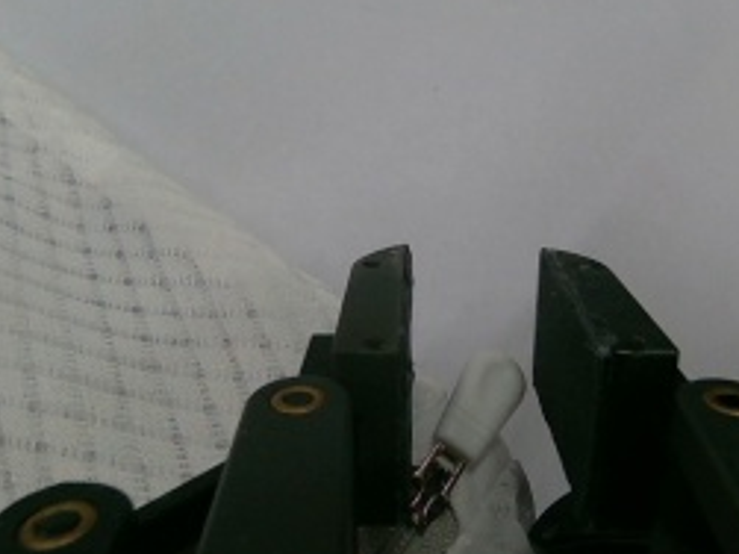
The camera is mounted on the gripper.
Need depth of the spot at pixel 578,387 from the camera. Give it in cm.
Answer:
About 8.1 centimetres
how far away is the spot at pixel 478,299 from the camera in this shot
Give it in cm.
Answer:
About 16.9 centimetres
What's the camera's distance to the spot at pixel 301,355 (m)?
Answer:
About 0.152 metres
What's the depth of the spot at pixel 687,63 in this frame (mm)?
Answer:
About 225 millimetres
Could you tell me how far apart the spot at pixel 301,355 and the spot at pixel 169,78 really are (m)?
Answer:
About 0.083 metres
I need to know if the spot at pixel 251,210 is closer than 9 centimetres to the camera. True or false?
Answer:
False
